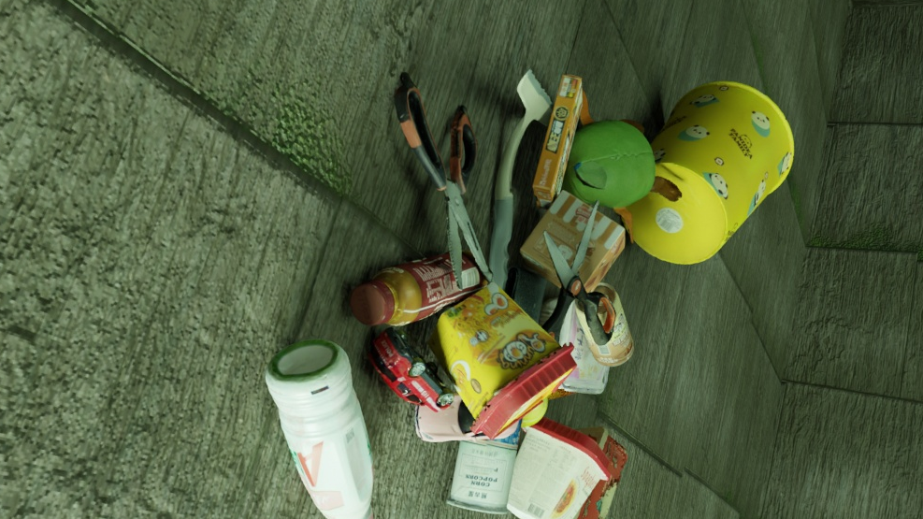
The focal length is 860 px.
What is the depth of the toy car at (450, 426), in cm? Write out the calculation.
Opposite edges: (414, 426), (517, 424)
Physical size ≈ 11.2 cm
Size in pixels = √((517 - 414)² + (426 - 424)²) = 103 px
Distance = focal length × physical size / size in pixels = 860 × 11.2 / 103 = 93.5 cm
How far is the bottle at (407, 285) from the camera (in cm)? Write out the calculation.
Opposite edges: (350, 309), (478, 272)
Physical size ≈ 13.1 cm
Size in pixels = √((478 - 350)² + (309 - 272)²) = 133 px
Distance = focal length × physical size / size in pixels = 860 × 13.1 / 133 = 84.7 cm
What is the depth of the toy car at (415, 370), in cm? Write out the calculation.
Opposite edges: (371, 333), (445, 407)
Physical size ≈ 10.3 cm
Size in pixels = √((445 - 371)² + (407 - 333)²) = 105 px
Distance = focal length × physical size / size in pixels = 860 × 10.3 / 105 = 84.4 cm
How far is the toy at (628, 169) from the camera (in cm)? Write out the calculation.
Opposite edges: (574, 134), (680, 198)
Physical size ≈ 17.3 cm
Size in pixels = √((680 - 574)² + (198 - 134)²) = 124 px
Distance = focal length × physical size / size in pixels = 860 × 17.3 / 124 = 120.0 cm
